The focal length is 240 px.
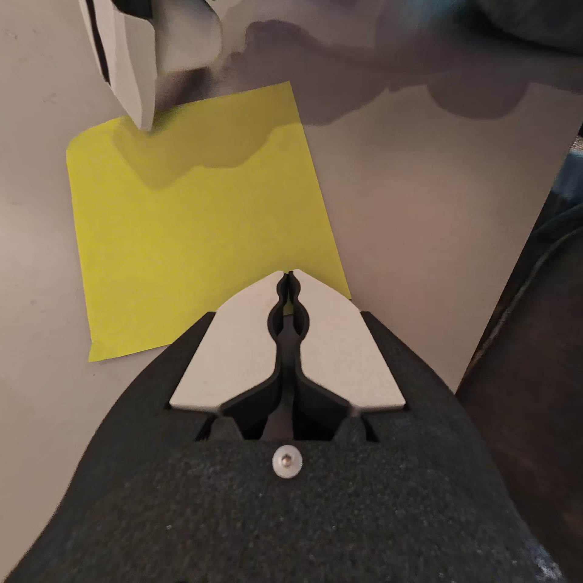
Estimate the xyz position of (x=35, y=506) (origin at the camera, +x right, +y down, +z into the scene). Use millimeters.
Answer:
(-139, 117, 133)

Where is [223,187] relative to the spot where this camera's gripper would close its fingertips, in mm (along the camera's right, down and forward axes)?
(-43, -57, 14)

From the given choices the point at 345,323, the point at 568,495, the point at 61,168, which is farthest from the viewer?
the point at 61,168

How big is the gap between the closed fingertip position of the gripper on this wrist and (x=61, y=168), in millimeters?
171

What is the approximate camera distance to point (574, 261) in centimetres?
15.1

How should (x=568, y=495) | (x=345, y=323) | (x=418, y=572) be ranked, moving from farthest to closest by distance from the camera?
1. (x=568, y=495)
2. (x=345, y=323)
3. (x=418, y=572)

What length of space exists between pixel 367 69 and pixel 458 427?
211mm

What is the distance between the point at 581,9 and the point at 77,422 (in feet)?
1.204

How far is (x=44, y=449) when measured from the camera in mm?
138

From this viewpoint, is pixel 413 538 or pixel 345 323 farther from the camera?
pixel 345 323

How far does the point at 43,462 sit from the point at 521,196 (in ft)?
1.036

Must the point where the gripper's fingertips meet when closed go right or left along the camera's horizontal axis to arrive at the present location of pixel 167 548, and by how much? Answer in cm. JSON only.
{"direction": "left", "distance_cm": 1.8}

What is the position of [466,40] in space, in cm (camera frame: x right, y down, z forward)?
(11.7, -16.8, 16.4)

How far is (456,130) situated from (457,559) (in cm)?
20.2

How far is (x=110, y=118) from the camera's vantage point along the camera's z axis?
0.169 meters

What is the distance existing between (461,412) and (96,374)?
177mm

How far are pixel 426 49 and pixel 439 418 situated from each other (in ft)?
0.746

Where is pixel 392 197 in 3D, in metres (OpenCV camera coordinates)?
(0.062, -0.058, 0.151)

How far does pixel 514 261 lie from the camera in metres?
0.141

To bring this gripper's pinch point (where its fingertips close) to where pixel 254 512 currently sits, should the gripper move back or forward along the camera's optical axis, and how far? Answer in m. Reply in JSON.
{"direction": "back", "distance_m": 0.101}

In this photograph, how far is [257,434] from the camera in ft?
0.440

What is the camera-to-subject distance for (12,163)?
0.167 metres

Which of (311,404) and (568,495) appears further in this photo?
(568,495)

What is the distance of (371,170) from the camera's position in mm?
154

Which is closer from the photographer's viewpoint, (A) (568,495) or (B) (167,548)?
(B) (167,548)

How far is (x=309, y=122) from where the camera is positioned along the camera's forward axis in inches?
6.35

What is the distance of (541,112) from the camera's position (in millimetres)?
154
